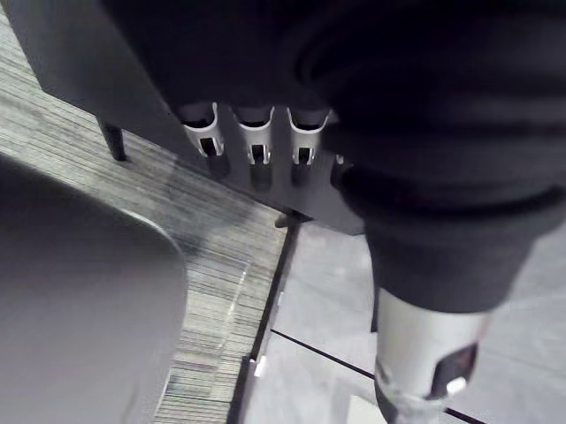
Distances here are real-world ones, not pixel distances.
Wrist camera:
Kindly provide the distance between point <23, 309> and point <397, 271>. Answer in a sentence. Between point <23, 309> and point <397, 271>, the distance is 0.098 metres.
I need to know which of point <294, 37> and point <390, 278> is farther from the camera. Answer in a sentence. Of point <294, 37> and point <390, 278>, the one sitting further away is point <390, 278>.
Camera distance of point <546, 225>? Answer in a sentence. Seen from the camera, point <546, 225> lies at a depth of 0.050 metres.
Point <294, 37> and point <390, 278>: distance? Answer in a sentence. The estimated distance from point <390, 278> to point <294, 37> is 0.062 metres.
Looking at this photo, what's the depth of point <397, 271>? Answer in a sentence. The range from the camera to point <397, 271> is 0.071 metres.
